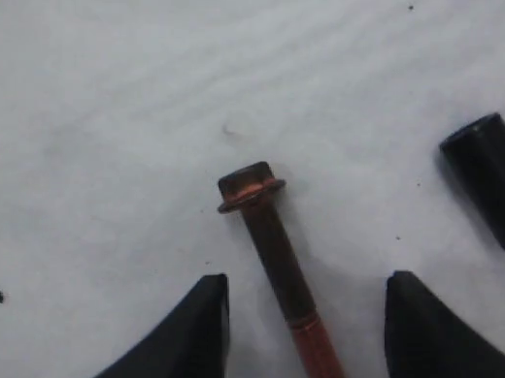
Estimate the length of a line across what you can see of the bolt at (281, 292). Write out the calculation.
Actual size ≈ 6.3 cm
Edges: (243, 169), (307, 375)
Apparent size = √((307 - 243)² + (375 - 169)²) = 216 px
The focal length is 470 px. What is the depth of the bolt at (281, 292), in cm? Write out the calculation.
Distance = focal length × actual size / apparent size = 470 × 6.3 / 216 = 13.7 cm
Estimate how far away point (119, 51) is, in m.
0.150
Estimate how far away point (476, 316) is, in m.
0.143
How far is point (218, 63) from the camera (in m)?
0.147
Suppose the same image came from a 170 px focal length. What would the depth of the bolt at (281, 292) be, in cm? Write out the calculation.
Distance = focal length × actual size / apparent size = 170 × 6.3 / 216 = 5.0 cm
